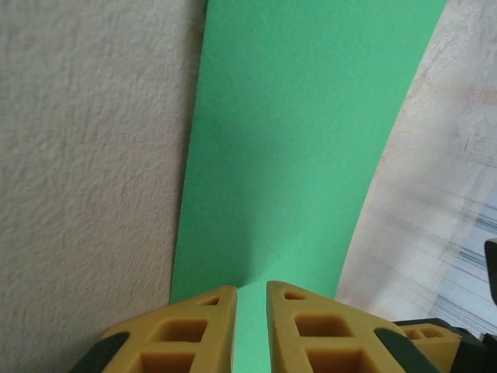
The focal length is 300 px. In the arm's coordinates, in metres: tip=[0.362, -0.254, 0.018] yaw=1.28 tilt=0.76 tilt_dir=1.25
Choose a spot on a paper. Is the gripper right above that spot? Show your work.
Paper: at (303, 140)
Going straight down, the gripper lands at: (242, 290)
Offset right in the picture ≈ 0.023 m
Offset up in the picture ≈ 0.045 m
Picture right, in the arm's axes = (cos(yaw), sin(yaw)) = (cos(1.28), sin(1.28)) = (0.287, 0.958)
Picture up, in the arm's axes = (-sin(yaw), cos(yaw)) = (-0.958, 0.287)
Move = offset right × picture right + offset up × picture up = 0.023 × (0.287, 0.958) + 0.045 × (-0.958, 0.287) = (-0.037, 0.035) m
Target = tip + move = (0.362, -0.254) + (-0.037, 0.035) = (0.325, -0.219) m
Distance to move = √((-0.037)² + 0.035²) = 0.051 m
Lined up (within 0.02 m)? 0.051 ≥ 0.02, so no
